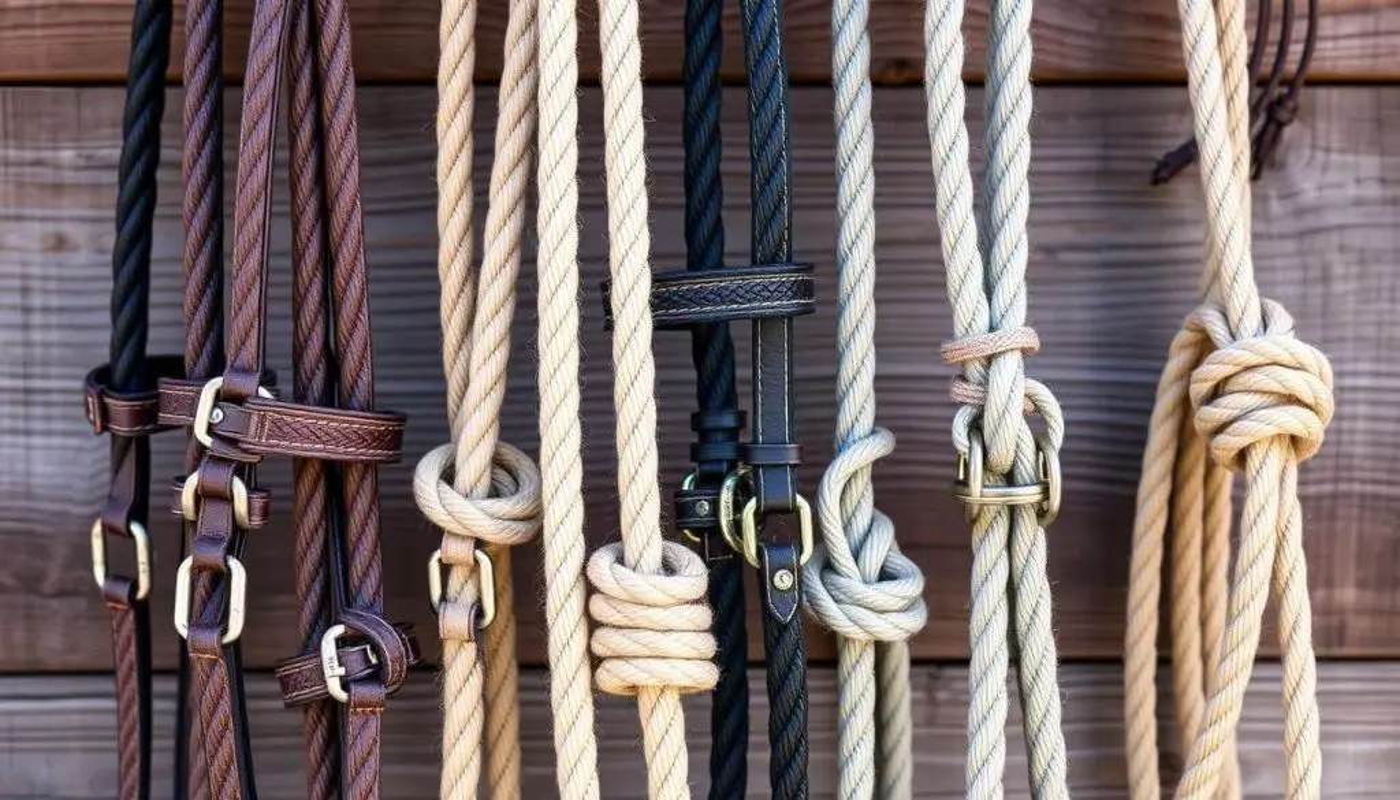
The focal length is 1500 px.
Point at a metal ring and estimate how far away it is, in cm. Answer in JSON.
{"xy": [233, 598], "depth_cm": 68.4}
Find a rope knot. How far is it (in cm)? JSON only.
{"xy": [862, 557], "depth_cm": 69.7}
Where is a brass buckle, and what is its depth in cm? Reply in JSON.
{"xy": [1015, 492], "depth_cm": 68.1}
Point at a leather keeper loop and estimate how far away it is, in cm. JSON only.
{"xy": [291, 425], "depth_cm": 67.6}
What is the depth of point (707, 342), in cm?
70.9
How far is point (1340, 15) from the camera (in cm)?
78.1
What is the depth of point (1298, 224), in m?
0.787
